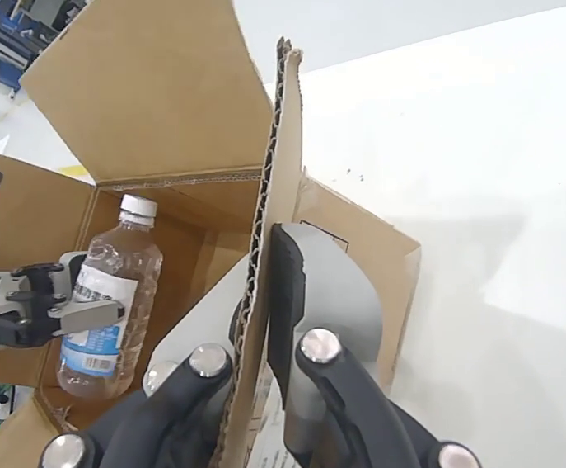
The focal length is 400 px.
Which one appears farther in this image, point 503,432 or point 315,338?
point 503,432

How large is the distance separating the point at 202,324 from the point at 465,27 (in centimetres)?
142.4

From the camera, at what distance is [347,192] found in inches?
16.60

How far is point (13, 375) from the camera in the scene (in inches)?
13.85

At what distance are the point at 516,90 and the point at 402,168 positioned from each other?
0.379 feet

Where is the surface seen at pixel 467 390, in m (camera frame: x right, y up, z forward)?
(0.134, -0.115, 0.282)

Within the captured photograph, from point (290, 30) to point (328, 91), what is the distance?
59.40 inches

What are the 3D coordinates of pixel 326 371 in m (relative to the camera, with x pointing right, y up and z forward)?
(0.008, -0.028, 0.080)

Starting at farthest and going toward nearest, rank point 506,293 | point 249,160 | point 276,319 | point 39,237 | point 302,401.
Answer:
point 39,237
point 506,293
point 249,160
point 276,319
point 302,401

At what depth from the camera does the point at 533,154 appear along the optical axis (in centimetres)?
31.3

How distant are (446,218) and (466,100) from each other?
0.388 feet

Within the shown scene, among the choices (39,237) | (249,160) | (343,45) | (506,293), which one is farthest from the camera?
(343,45)

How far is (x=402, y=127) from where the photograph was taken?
40.6 cm

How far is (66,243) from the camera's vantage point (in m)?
0.375

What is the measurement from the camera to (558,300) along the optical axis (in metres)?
0.266

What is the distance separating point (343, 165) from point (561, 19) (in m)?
0.231

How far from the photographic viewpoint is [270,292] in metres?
0.116

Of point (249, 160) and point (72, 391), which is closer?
point (249, 160)

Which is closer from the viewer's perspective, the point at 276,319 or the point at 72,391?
the point at 276,319

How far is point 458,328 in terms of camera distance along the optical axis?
30.2 cm

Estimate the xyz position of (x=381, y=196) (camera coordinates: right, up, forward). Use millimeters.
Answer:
(95, 36, 392)

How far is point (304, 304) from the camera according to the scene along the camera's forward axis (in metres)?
0.096

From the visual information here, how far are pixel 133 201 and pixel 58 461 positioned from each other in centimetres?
29.9
